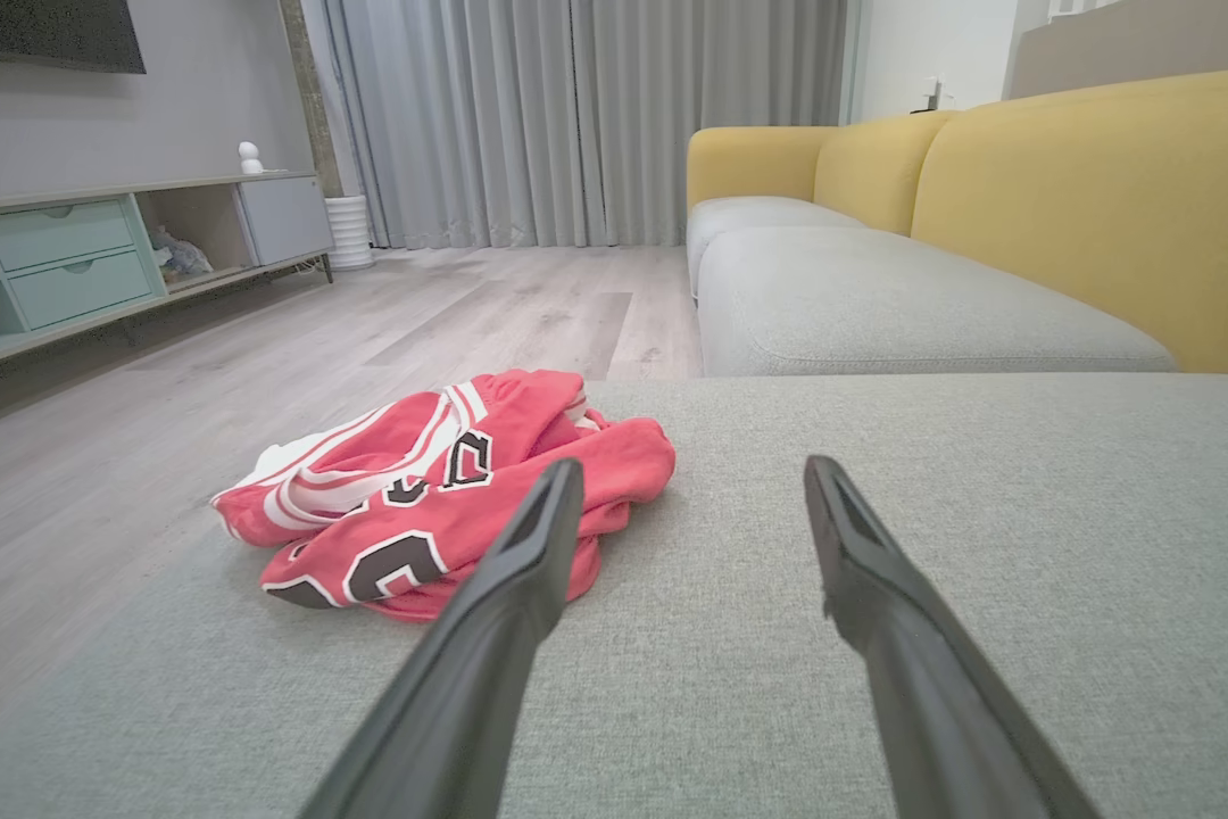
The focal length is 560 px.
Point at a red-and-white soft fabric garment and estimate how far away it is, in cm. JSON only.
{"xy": [381, 498], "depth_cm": 24.4}
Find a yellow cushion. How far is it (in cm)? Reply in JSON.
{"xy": [1200, 200], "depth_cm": 69.1}
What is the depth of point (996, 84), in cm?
167.4
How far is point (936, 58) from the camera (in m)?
2.07
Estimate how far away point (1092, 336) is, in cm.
68.6
